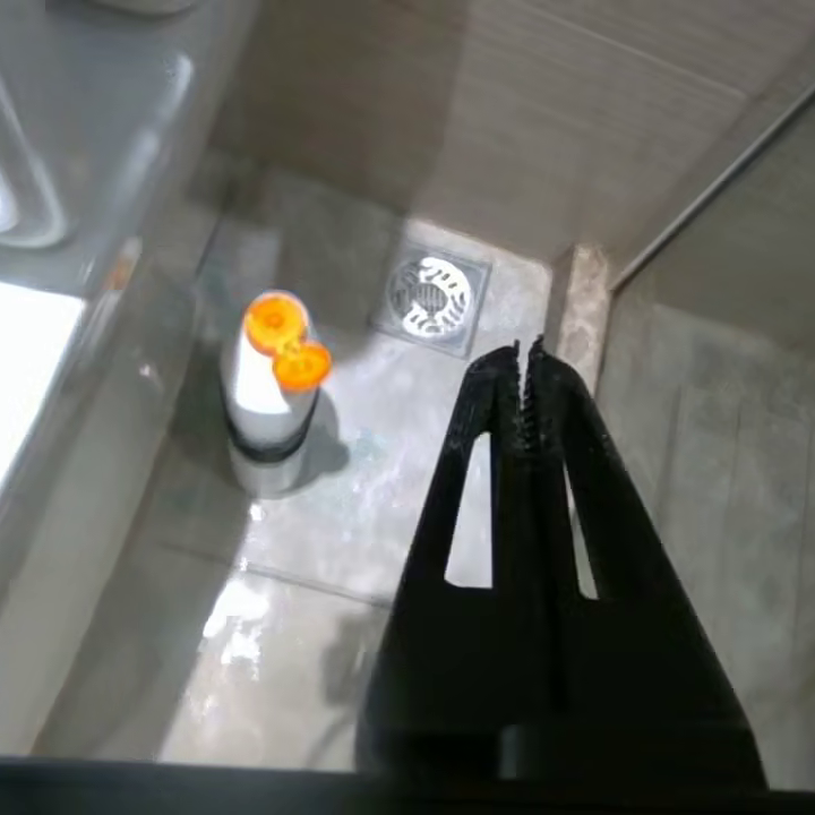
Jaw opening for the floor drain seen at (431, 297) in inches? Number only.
3.7

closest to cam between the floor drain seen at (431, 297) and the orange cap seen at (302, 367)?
orange cap

